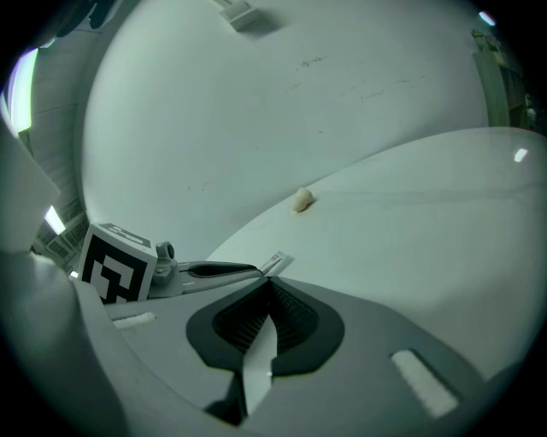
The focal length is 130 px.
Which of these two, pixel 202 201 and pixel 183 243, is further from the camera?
pixel 183 243

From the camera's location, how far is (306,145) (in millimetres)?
334

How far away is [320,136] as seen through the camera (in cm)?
31.5

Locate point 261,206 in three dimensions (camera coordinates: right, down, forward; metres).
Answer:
(-0.041, -0.033, 0.460)

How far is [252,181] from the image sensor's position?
0.415 meters

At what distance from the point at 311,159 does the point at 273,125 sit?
143 mm

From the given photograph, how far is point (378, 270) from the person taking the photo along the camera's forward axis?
108 millimetres

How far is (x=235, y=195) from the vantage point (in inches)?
17.83

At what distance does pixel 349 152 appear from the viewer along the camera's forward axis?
12.64 inches

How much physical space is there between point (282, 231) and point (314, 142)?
10.43 inches

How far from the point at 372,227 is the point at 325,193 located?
161 millimetres

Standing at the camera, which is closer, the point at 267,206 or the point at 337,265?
the point at 337,265

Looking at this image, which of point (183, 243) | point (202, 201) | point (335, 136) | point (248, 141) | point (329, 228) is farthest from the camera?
point (183, 243)

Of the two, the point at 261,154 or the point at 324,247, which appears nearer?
the point at 324,247

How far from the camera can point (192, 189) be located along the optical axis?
464mm

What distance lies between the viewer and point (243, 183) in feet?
1.389

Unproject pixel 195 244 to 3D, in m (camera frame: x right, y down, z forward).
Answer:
(-0.428, 0.158, 0.646)

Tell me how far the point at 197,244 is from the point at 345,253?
712 mm

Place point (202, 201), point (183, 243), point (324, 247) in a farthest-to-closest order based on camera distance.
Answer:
point (183, 243) → point (202, 201) → point (324, 247)

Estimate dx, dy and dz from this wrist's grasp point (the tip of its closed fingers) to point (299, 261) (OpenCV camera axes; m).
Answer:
(0.047, 0.014, 0.076)

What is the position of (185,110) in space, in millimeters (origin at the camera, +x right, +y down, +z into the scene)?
(-286, -349, 306)

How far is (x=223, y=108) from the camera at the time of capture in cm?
30.3

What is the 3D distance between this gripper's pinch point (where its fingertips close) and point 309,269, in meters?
0.081

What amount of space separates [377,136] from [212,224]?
68.3 cm

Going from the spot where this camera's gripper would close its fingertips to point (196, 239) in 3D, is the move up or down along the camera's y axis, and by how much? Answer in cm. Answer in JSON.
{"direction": "down", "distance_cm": 7.1}

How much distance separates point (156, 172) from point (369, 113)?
0.812 meters

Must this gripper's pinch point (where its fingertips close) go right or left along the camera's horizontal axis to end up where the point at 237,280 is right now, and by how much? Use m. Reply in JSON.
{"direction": "left", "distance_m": 0.033}
